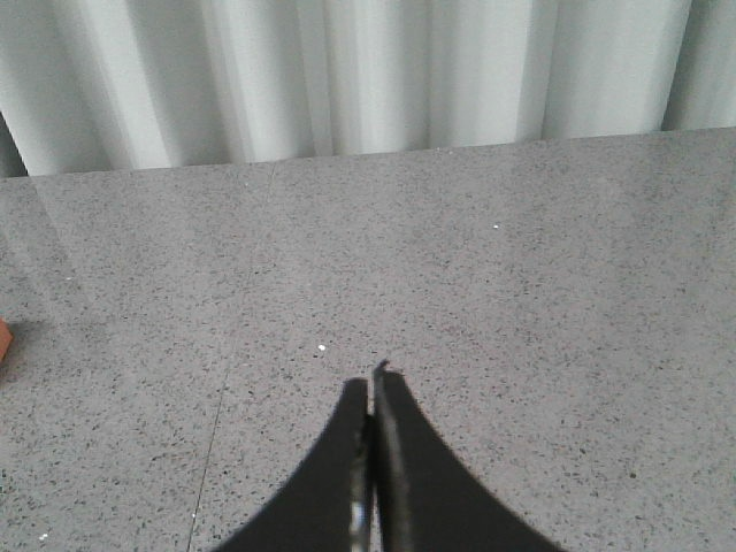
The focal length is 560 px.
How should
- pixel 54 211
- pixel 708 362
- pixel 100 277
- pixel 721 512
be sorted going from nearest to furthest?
pixel 721 512, pixel 708 362, pixel 100 277, pixel 54 211

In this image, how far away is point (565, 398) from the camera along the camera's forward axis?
0.355 m

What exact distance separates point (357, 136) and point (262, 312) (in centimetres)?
29.2

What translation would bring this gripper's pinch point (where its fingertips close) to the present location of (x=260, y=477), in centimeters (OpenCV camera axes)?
(-6.2, 9.0, 20.6)

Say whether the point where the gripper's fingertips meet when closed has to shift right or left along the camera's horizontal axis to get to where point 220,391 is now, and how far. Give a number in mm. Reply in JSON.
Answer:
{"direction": "left", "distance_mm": 98}

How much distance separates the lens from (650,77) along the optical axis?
623mm

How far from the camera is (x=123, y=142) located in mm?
649

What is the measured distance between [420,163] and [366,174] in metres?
0.062

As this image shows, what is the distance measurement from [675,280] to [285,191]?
1.195 feet

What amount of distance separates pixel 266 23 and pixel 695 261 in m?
0.441

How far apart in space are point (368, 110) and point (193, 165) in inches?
8.28

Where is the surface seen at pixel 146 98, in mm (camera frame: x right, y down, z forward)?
(-227, -171, 594)

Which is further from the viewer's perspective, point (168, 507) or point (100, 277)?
point (100, 277)

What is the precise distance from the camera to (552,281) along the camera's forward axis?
0.446m

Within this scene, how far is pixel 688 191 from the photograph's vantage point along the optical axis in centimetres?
54.2

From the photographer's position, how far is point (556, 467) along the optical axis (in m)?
0.318

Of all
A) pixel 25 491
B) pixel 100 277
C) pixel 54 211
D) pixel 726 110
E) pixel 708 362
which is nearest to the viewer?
pixel 25 491

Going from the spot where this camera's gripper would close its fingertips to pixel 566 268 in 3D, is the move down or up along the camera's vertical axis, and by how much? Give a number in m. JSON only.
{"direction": "up", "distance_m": 0.027}

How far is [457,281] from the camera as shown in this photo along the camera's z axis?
453 millimetres

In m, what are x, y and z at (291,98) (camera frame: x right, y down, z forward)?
(-0.078, -0.177, 0.611)

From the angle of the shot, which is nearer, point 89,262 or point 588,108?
point 89,262

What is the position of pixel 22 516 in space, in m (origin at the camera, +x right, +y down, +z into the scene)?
(-0.187, 0.139, 0.311)

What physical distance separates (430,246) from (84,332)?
0.930 feet

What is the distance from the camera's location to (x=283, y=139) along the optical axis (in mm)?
634

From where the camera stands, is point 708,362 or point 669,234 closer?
point 708,362

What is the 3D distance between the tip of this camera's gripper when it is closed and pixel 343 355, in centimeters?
27.9

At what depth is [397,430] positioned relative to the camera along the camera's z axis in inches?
3.51
